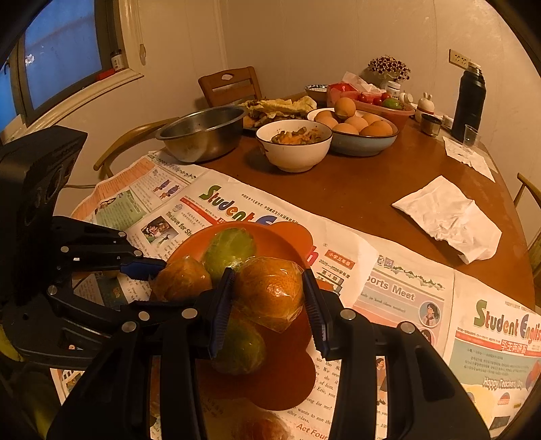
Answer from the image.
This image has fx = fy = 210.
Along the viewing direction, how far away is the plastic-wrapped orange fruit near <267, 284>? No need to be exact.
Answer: roughly 10 cm
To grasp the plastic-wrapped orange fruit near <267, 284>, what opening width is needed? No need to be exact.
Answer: roughly 4 cm
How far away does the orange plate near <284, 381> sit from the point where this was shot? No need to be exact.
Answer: roughly 10 cm
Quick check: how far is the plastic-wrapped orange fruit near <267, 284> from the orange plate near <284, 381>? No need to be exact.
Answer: roughly 7 cm
